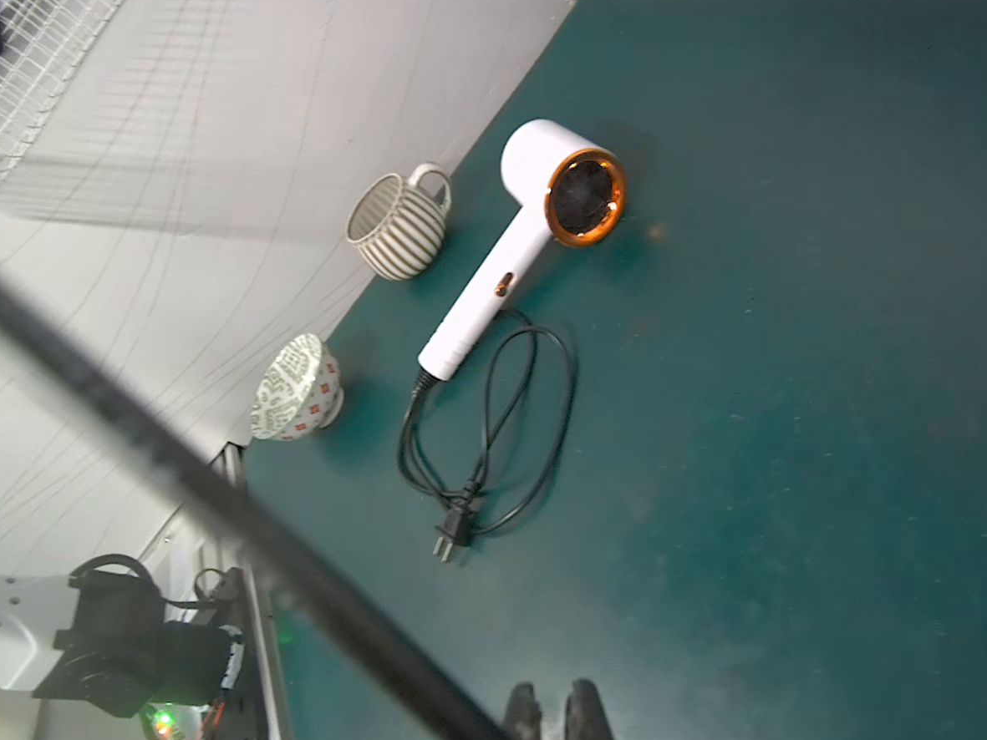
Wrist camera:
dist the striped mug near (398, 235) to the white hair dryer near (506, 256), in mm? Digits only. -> 173
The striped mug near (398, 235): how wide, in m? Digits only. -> 0.111
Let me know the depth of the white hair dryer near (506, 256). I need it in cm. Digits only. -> 51.3
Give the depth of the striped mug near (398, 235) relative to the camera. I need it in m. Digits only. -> 0.621
